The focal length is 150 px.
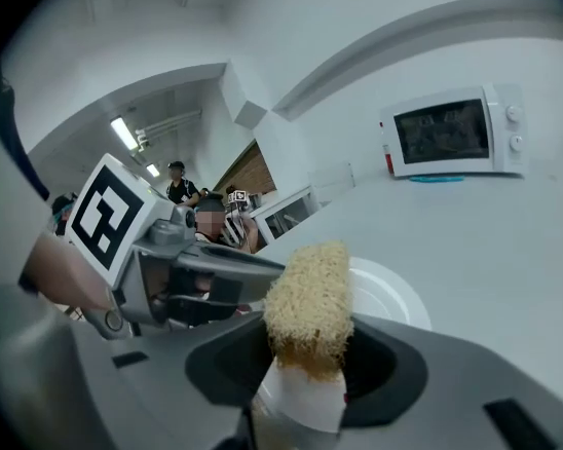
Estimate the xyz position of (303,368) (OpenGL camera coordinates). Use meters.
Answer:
(0.011, -0.086, -0.072)

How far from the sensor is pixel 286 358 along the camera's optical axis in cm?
7.6

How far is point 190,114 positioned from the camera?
8.712ft

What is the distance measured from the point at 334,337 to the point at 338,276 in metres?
0.04

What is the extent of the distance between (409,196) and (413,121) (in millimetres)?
250

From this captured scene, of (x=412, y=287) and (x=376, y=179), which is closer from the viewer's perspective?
(x=412, y=287)

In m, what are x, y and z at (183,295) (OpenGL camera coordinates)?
(-0.076, -0.052, -0.104)

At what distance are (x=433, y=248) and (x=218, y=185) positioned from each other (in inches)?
168.67

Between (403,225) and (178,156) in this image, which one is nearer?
(403,225)

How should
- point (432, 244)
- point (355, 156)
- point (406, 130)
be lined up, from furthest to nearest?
point (355, 156) → point (406, 130) → point (432, 244)

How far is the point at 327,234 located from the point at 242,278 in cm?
24.8

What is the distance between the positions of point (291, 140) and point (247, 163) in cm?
119.8

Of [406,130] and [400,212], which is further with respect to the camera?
[406,130]

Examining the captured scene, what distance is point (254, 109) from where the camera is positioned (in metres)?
1.25

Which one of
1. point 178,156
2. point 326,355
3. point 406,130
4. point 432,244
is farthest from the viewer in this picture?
point 178,156

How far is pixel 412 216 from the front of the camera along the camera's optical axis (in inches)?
9.27

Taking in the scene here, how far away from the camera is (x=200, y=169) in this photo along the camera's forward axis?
14.061 ft

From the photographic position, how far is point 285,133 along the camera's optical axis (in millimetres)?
1329

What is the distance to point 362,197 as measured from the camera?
1.458 feet

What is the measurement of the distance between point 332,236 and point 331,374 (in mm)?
262

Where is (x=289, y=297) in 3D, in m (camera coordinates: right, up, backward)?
(0.004, -0.043, -0.087)

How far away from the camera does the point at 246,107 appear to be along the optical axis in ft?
4.06

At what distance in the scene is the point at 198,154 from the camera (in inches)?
149.15
